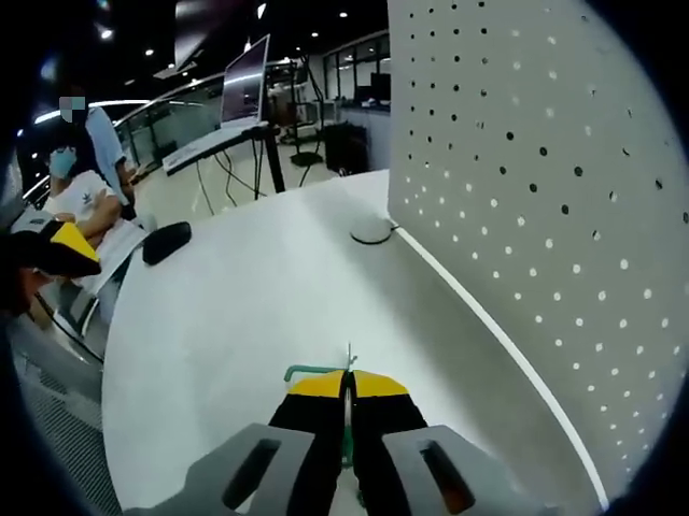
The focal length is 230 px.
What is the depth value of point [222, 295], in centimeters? 21.6 cm.
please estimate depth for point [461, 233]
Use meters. 0.180 m.
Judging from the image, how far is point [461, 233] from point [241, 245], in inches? 10.1 in.
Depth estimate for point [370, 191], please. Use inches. 14.4 in.
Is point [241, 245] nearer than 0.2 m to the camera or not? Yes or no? No.
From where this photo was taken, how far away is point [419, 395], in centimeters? 13.9 cm.
